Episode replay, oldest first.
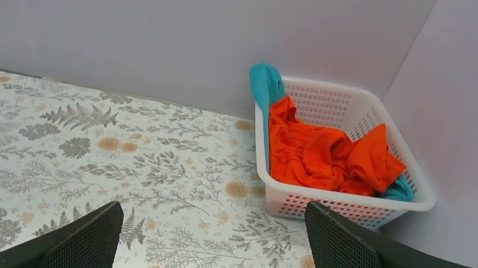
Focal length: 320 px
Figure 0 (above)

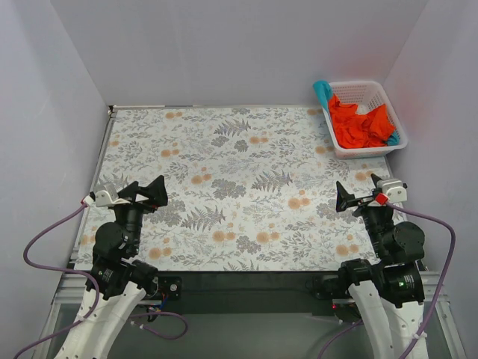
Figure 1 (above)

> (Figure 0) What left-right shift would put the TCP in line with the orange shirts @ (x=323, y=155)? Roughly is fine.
Right by 18 cm
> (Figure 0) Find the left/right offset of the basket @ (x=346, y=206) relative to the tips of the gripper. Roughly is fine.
Right by 19 cm
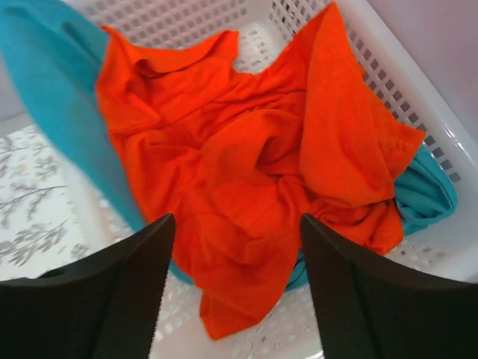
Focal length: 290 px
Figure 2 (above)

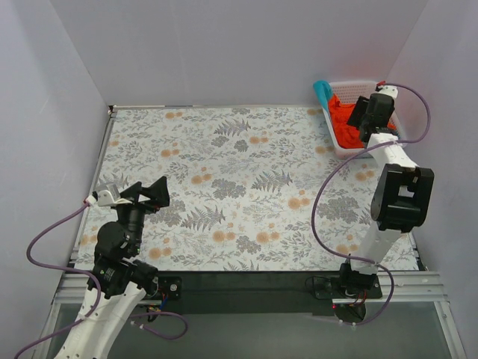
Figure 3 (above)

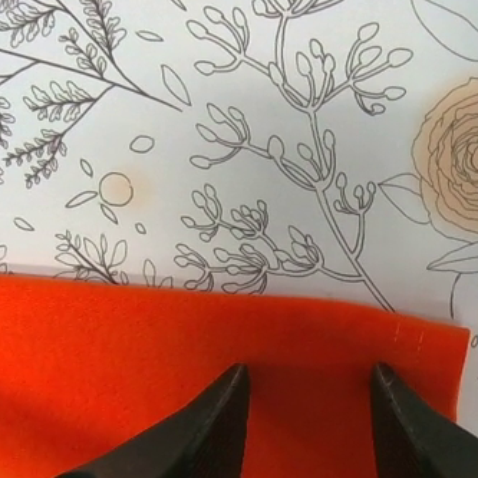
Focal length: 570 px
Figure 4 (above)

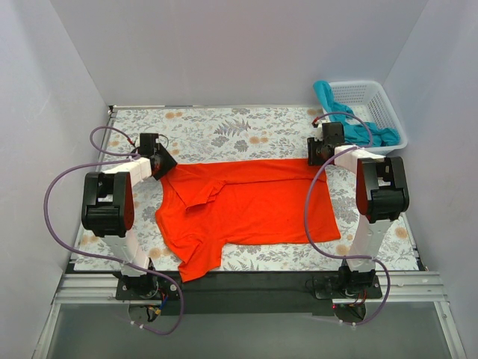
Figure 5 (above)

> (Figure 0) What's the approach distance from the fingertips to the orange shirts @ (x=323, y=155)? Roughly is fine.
29 cm
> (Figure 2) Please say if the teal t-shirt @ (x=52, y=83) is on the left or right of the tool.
Left
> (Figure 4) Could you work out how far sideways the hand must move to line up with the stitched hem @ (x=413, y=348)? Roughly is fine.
Right by 3 cm
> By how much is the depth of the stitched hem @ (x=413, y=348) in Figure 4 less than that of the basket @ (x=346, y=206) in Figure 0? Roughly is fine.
31 cm
